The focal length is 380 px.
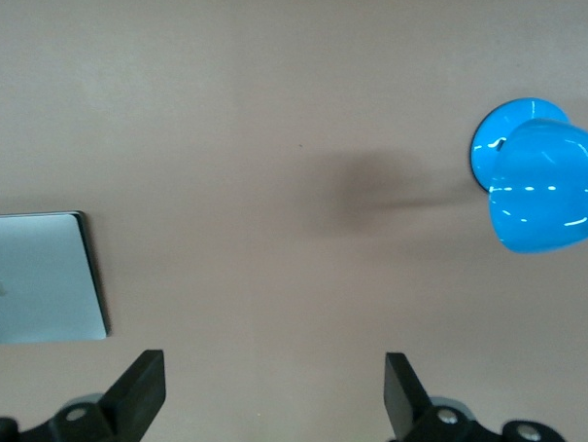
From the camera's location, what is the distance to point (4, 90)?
0.522 metres

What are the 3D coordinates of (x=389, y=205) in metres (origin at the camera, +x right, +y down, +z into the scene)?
(0.141, -0.022, 0.553)

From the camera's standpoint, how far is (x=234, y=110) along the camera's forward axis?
1.714ft

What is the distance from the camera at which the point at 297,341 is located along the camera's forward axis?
61.5cm

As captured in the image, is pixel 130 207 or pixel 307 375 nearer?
pixel 130 207

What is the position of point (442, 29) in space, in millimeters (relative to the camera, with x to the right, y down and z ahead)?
(197, -253, 491)

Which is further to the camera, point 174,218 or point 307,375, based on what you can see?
point 307,375

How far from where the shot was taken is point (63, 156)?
54.3cm

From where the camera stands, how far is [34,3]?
1.618 feet

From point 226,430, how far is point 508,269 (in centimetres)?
55.0

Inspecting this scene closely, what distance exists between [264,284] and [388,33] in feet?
1.307

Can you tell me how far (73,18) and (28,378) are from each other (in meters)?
0.575

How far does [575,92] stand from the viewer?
50.7cm

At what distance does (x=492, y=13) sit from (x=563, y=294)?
437mm

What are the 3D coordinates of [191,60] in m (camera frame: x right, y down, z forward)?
(-0.137, -0.215, 0.507)

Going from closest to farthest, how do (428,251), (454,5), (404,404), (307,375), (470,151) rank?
1. (404,404)
2. (454,5)
3. (470,151)
4. (428,251)
5. (307,375)

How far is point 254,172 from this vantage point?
0.544 metres

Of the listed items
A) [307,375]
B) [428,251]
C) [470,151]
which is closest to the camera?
[470,151]

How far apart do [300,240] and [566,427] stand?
0.588 m

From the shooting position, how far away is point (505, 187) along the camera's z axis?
314 millimetres

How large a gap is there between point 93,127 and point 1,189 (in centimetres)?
17.3

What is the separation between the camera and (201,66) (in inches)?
20.03

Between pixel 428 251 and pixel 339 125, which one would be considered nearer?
pixel 339 125
